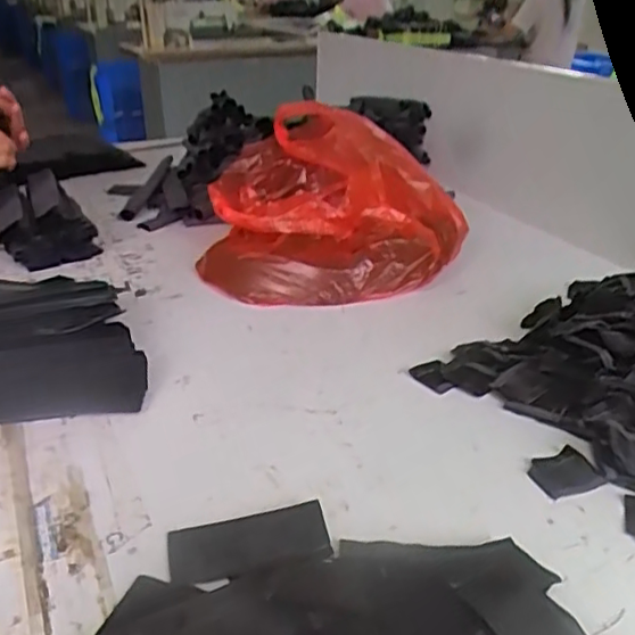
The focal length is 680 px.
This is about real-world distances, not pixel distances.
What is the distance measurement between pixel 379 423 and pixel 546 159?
38.05 inches

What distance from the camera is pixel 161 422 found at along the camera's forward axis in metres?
0.65

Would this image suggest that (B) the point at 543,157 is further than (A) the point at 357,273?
Yes

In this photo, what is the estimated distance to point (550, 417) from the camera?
0.64 m

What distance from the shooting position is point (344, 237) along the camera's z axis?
37.77 inches

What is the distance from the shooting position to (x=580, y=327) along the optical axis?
2.300 ft

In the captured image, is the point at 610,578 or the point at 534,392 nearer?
the point at 610,578

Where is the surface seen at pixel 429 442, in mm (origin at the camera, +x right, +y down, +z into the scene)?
(102, 114, 622)

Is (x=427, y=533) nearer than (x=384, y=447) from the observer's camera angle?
Yes

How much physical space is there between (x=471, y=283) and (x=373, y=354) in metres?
0.23

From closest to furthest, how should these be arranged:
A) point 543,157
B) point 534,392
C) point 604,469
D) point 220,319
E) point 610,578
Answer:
point 610,578 → point 604,469 → point 534,392 → point 220,319 → point 543,157

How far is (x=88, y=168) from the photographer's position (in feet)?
4.86

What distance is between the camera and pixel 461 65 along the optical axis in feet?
4.28

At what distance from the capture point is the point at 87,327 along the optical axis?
2.433 ft

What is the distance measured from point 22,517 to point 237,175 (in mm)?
655

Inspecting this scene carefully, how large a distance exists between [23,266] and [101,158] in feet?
1.67

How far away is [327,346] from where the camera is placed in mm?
787

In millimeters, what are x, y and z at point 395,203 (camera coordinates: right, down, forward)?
(109, -160, 950)

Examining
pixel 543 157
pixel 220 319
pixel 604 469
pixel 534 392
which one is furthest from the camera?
pixel 543 157

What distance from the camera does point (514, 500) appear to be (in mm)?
552

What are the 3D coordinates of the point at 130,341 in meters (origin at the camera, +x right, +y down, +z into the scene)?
(-0.202, 0.026, 0.732)

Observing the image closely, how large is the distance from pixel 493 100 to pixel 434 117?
0.12 m

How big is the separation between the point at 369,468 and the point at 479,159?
1.00 m
